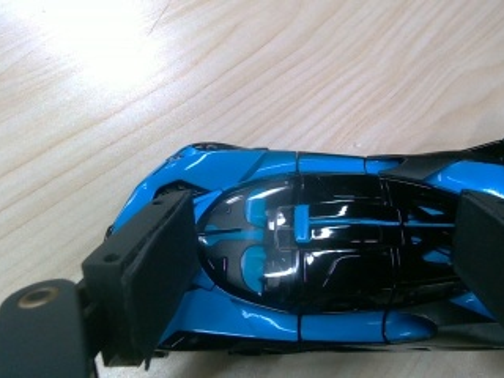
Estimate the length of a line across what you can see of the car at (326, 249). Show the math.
Physical size ≈ 6.2 cm
Opposite edges: (325, 155), (329, 349)
Size in pixels = √((329 − 325)² + (349 − 155)²) = 194 px
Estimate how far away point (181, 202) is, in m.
0.084
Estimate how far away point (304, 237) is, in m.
0.095
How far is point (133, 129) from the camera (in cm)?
14.9
